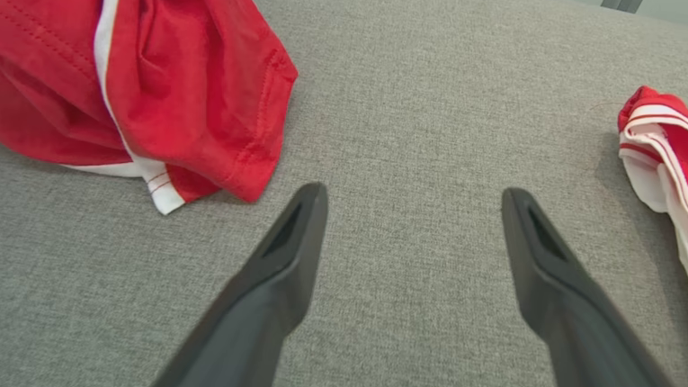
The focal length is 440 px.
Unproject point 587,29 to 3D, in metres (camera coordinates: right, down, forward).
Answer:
(0.197, -0.134, 0.328)

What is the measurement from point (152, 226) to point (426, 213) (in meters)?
0.118

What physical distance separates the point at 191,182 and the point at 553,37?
273mm

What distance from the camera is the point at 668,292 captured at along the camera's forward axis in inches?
7.19

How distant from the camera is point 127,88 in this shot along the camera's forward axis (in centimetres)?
17.3

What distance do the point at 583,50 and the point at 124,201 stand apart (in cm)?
30.7

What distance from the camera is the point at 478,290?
0.181 m

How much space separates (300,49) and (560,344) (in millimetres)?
238

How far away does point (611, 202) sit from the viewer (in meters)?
0.210

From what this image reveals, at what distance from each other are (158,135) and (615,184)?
220 millimetres

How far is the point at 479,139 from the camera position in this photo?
0.231m

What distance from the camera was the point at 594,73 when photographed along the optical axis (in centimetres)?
28.0

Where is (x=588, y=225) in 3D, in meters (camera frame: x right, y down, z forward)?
(0.119, 0.016, 0.201)

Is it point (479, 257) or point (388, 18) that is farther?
point (388, 18)

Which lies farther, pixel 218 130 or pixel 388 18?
pixel 388 18

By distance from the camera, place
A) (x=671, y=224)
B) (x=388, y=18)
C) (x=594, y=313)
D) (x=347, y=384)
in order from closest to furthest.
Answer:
(x=594, y=313) < (x=347, y=384) < (x=671, y=224) < (x=388, y=18)

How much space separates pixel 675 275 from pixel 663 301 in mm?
18

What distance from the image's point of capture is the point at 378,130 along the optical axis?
0.757 feet

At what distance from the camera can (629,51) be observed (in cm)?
30.7

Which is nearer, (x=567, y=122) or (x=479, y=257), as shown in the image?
(x=479, y=257)

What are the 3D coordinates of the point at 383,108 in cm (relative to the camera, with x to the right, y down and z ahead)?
(2.2, -4.8, 24.2)

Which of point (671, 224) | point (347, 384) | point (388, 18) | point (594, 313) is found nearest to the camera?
point (594, 313)

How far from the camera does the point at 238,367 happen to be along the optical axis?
6.9cm
